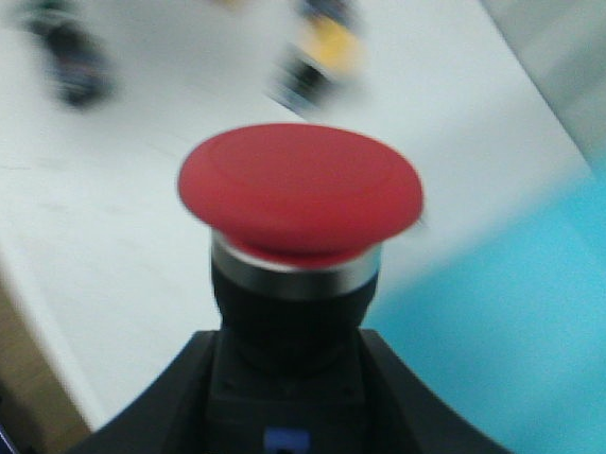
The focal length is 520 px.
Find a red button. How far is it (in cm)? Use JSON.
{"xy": [309, 195], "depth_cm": 8.3}
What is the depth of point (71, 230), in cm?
35.6
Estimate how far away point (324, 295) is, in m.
0.088
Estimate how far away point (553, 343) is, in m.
0.426
